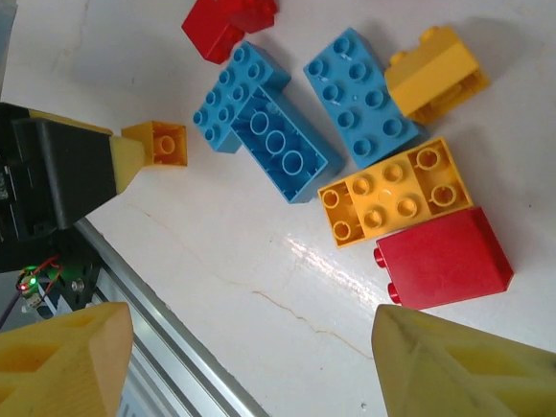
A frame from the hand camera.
Moving the gripper 2.1 cm ahead, are its fingertips left short of the red block near (x=448, y=259)?
Yes.

Which vertical direction in the frame gets the yellow brick near (x=431, y=79) over to the red block near (x=448, y=259)?
down

Is the yellow brick near (x=431, y=79) located left of the jaws in this frame?
No.

